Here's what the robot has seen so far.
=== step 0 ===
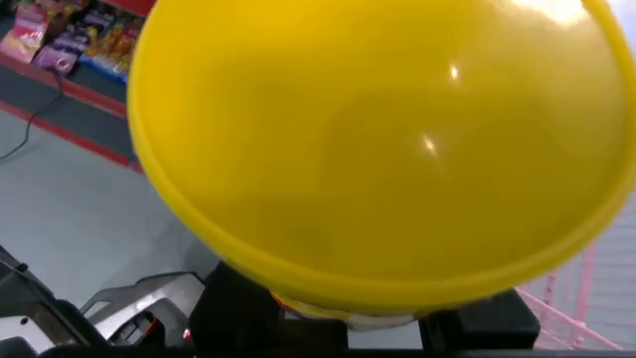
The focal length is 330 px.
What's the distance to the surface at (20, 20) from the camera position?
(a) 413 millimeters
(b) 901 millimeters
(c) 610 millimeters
(b) 901 millimeters
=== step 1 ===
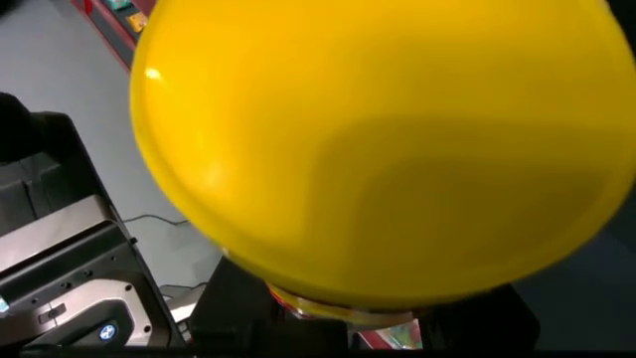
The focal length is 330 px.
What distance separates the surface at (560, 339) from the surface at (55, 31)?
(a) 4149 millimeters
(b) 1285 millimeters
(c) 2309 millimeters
(c) 2309 millimeters
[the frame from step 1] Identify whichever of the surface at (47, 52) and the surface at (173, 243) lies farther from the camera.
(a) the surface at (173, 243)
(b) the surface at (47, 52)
(b) the surface at (47, 52)
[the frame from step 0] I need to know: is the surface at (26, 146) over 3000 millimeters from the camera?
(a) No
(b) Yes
(a) No
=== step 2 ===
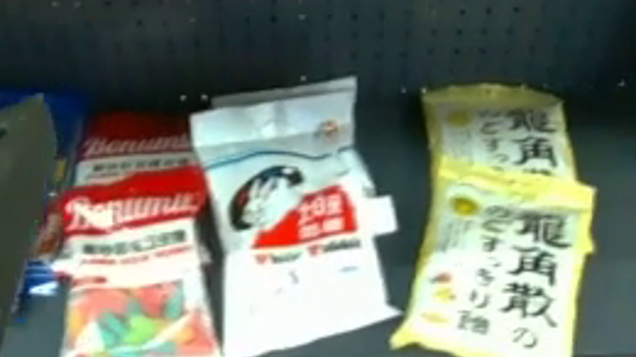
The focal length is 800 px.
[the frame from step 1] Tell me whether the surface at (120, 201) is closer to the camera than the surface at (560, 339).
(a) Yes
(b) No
(b) No
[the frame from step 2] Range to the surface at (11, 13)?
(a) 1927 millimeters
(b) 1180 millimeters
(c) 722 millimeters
(c) 722 millimeters
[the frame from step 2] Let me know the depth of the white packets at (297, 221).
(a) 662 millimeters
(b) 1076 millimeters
(a) 662 millimeters
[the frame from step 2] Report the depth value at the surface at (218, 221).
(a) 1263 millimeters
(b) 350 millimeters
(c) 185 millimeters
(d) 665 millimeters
(d) 665 millimeters
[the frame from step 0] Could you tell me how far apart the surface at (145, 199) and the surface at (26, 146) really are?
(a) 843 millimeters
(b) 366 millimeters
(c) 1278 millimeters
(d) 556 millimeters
(d) 556 millimeters
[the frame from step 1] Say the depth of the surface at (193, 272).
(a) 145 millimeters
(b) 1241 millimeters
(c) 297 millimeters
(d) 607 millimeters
(b) 1241 millimeters
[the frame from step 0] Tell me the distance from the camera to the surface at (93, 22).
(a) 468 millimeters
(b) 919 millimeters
(b) 919 millimeters
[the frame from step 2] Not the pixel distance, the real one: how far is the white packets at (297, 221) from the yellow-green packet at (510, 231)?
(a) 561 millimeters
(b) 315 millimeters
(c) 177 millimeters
(c) 177 millimeters
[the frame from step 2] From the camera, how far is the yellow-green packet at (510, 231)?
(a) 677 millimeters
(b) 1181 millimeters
(a) 677 millimeters
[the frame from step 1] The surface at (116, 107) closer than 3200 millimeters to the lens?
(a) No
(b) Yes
(b) Yes
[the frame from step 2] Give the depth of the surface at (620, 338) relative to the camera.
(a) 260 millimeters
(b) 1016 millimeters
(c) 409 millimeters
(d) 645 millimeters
(d) 645 millimeters
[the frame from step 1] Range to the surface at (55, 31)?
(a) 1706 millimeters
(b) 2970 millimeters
(a) 1706 millimeters
